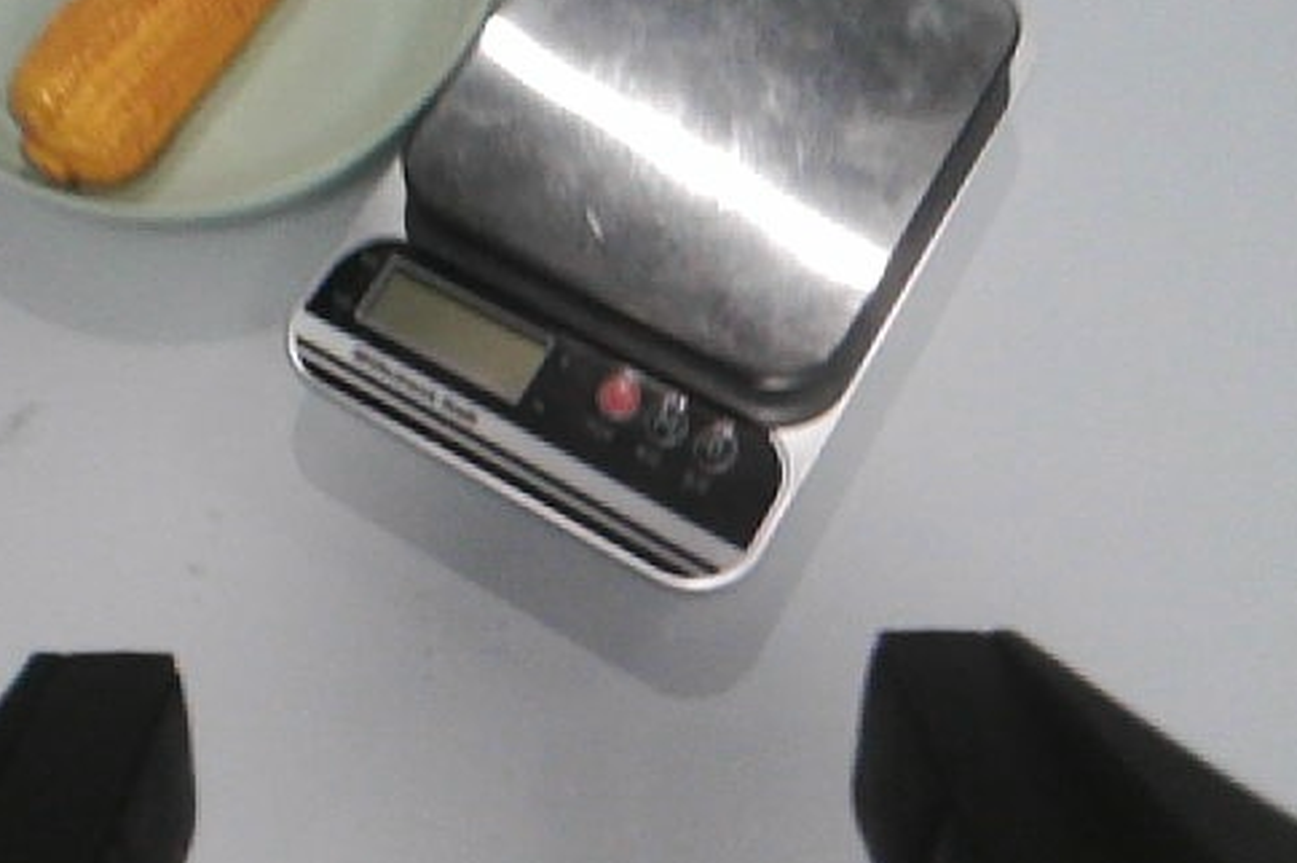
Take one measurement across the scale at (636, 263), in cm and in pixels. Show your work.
Real size ≈ 14.1 cm
Edges: (456, 72), (887, 317)
Size in the image = sqrt((887 - 456)^2 + (317 - 72)^2) = 496 px
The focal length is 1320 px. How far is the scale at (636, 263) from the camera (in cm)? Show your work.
Distance from the camera = focal length * real size / size in the image = 1320 * 14.1 / 496 = 37.5 cm
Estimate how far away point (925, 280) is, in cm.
38.5
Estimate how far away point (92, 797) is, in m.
0.095
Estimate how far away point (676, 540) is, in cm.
33.3
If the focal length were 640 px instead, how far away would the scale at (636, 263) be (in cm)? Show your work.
Distance from the camera = focal length * real size / size in the image = 640 * 14.1 / 496 = 18.2 cm
